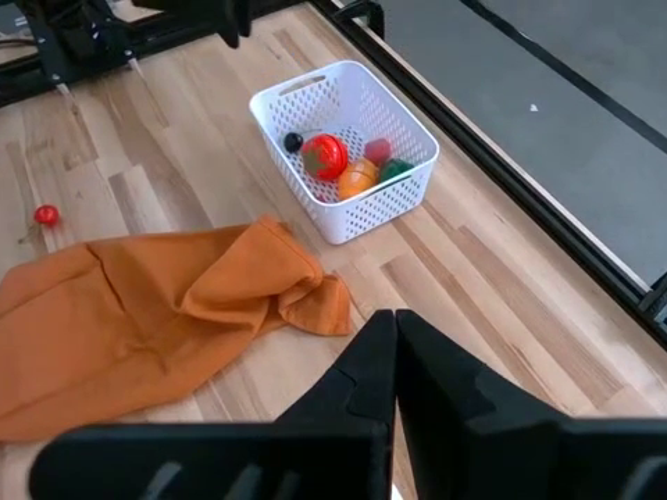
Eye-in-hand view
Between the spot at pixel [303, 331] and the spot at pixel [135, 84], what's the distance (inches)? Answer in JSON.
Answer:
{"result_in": 18.8}
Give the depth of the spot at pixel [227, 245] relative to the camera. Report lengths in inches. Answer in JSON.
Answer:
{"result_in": 19.2}
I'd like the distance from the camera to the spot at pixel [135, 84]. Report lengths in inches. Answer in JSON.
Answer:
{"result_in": 26.8}
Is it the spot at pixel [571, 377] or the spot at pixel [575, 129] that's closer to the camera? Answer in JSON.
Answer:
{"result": "spot at pixel [571, 377]"}
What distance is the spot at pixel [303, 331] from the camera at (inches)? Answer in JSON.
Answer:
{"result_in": 17.9}
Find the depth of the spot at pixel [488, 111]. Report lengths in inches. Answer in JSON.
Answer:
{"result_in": 71.8}
